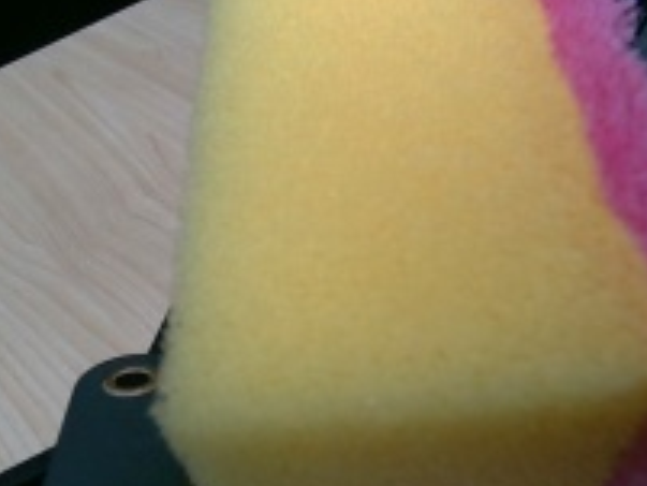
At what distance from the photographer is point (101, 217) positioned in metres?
0.381

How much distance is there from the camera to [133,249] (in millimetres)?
362

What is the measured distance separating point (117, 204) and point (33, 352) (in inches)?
3.91

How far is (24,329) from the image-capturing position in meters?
0.331

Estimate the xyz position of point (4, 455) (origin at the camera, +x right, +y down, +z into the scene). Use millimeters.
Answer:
(-130, 87, 285)

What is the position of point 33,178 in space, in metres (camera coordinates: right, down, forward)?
(-0.169, -0.038, 0.410)

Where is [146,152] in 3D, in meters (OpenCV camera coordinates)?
(-0.105, -0.054, 0.417)

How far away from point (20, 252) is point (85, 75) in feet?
0.553

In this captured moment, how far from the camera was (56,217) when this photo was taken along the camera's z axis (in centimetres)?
38.4

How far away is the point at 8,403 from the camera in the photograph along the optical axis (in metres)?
0.302

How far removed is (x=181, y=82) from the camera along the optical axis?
46.8 centimetres

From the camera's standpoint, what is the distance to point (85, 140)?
431 millimetres

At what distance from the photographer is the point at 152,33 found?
518 mm

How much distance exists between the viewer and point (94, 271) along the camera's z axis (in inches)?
13.86

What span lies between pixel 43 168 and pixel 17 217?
41 millimetres
